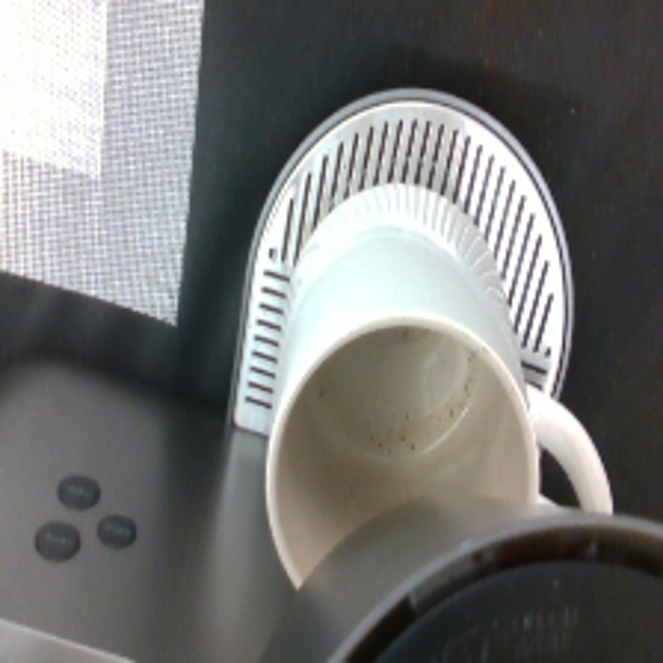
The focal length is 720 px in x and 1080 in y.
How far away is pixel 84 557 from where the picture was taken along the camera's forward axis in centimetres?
27.5

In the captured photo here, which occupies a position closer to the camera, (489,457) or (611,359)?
(489,457)

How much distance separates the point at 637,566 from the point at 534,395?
0.706 feet

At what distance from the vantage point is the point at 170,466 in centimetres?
32.3

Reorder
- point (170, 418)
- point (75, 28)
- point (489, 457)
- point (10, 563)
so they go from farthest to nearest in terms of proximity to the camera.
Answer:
point (170, 418) > point (75, 28) > point (489, 457) > point (10, 563)

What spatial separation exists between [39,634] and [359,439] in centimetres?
14.6

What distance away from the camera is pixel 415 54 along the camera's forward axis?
319mm

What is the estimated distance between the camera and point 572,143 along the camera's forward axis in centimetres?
32.7

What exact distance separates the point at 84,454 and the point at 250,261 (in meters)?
0.090

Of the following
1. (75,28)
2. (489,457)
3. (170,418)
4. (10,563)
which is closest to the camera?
(10,563)

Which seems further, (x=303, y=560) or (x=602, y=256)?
(x=602, y=256)

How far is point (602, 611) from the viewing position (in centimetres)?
10.2

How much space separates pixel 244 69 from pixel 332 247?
0.075 meters

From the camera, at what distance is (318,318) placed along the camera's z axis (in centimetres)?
25.9

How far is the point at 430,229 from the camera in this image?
0.964ft

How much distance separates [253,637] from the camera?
0.267m

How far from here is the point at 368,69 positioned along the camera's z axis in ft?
1.055

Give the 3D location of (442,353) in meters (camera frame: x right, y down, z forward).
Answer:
(0.046, 0.007, 0.333)

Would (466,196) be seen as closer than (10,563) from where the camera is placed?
No

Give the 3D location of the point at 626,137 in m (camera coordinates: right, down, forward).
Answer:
(0.125, -0.057, 0.325)

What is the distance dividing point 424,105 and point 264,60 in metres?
0.074

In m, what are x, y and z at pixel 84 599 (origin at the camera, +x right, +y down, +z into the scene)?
(-0.092, 0.064, 0.262)

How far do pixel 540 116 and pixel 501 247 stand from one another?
0.141ft
